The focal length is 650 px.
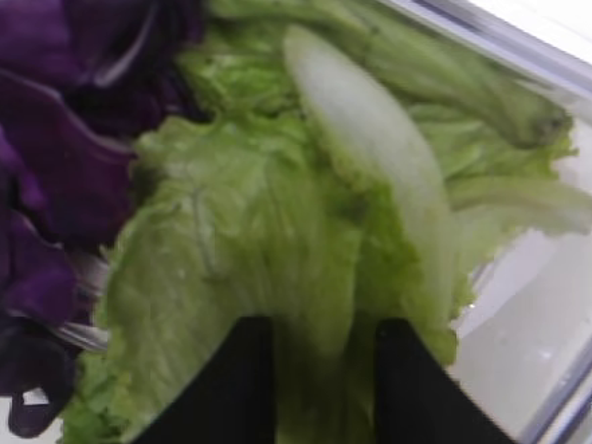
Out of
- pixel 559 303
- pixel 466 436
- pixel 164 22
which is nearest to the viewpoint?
pixel 466 436

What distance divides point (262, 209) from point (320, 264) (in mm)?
14

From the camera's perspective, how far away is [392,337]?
107mm

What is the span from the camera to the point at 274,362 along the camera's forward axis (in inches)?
3.90

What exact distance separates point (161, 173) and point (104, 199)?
0.01 metres

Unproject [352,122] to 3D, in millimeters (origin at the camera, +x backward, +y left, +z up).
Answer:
(-113, -10, 17)

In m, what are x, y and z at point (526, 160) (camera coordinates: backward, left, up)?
(-0.115, -0.041, 0.011)

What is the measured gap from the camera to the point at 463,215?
0.12 meters

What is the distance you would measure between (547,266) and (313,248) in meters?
0.07

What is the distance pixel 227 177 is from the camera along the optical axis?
0.376ft

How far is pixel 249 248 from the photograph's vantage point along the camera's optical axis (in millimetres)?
115

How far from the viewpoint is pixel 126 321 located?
0.406 ft

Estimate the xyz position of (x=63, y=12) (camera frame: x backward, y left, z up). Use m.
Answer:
(-0.106, 0.037, 0.034)

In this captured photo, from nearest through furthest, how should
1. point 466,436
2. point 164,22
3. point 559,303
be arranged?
1. point 466,436
2. point 164,22
3. point 559,303

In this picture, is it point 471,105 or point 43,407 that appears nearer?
point 471,105

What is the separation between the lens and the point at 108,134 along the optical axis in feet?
0.38

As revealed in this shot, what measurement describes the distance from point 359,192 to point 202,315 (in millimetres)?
36

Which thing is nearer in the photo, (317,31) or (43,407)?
(317,31)

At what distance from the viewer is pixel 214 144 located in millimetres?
115

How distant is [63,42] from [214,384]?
0.199ft

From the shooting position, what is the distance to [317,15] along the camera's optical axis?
4.35 inches

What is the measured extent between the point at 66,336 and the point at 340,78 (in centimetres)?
9.2
